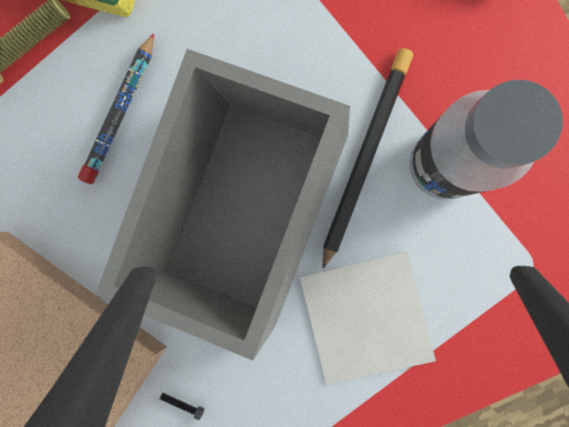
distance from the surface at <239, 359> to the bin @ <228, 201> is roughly 98mm
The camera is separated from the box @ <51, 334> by 305mm.
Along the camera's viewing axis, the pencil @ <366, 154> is 297mm out.
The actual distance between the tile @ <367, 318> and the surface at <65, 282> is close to 187mm.
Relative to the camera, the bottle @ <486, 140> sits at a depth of 178mm.
